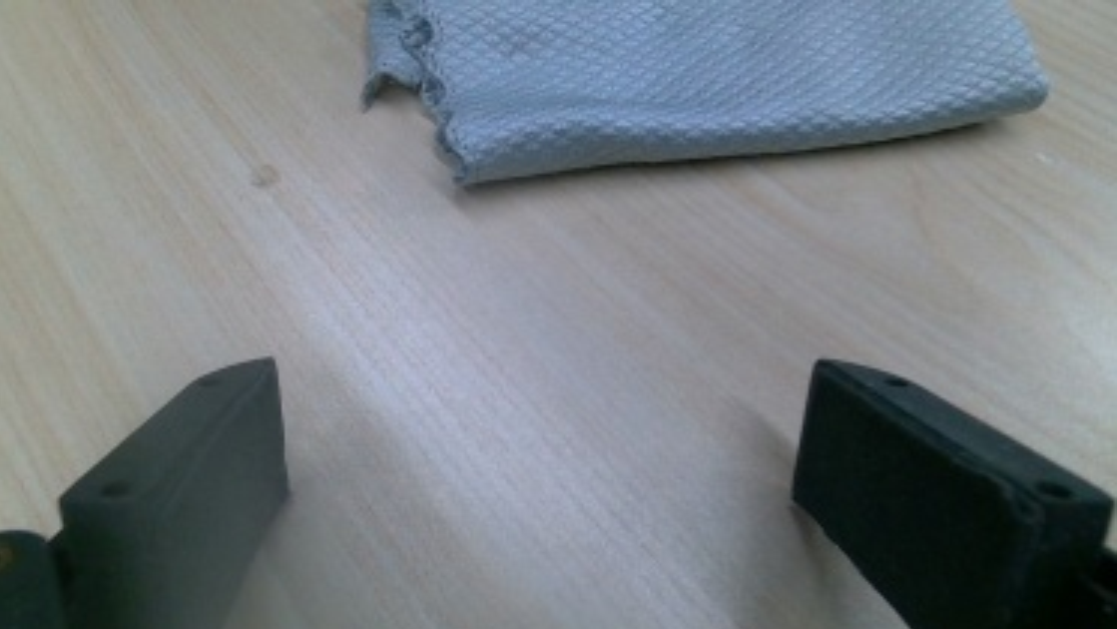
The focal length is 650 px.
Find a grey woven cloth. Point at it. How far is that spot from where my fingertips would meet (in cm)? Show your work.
Where the fingertips would meet: at (533, 396), depth: about 11.2 cm
Grey woven cloth: at (564, 82), depth: about 14.3 cm
Ahead = object depth - fingertip depth = 14.3 - 11.2 = 3.1 cm
Right of the fingertips: about 0.9 cm
Down from the fingertips: about -6.7 cm
Straight-line distance = sqrt(ahead^2 + right^2 + down^2) = sqrt(3.1^2 + 0.9^2 + (-6.7)^2) = 7.4 cm
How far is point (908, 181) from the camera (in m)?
0.132
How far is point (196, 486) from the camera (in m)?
0.067
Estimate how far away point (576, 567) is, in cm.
9.6
